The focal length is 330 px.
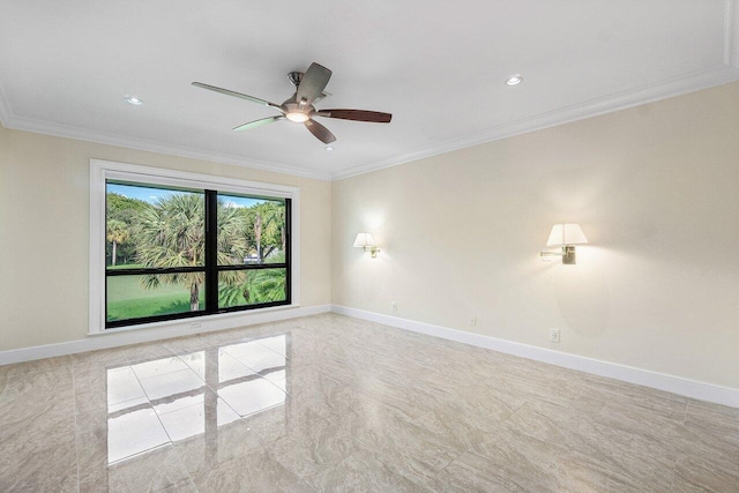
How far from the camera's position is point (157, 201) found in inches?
184

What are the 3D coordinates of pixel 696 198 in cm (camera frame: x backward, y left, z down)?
(-275, -277, -41)

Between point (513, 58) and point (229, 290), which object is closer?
point (513, 58)

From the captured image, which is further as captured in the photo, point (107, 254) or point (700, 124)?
point (107, 254)

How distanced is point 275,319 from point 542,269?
4.19m

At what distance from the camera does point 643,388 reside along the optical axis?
9.61 ft

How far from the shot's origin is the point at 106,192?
4234 millimetres

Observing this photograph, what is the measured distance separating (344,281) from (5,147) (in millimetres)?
4678

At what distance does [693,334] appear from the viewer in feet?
9.09

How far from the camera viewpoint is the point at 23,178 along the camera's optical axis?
365 centimetres

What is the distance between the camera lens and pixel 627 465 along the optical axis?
1926mm

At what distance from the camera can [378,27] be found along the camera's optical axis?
212 cm

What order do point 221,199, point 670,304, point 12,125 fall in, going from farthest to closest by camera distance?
point 221,199
point 12,125
point 670,304

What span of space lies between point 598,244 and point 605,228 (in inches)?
6.7

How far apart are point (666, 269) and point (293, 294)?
16.5 feet

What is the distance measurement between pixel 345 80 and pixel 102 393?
11.4 feet

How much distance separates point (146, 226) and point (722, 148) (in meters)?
6.34

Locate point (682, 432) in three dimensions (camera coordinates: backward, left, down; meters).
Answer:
(-2.25, -2.17, 1.29)

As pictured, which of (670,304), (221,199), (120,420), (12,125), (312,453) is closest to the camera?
(312,453)

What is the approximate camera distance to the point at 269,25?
6.94 feet

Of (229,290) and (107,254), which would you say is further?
(229,290)

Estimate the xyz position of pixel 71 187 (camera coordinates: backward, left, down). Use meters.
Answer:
(-3.91, 3.59, -0.71)

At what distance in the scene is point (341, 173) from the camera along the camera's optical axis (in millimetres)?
6098
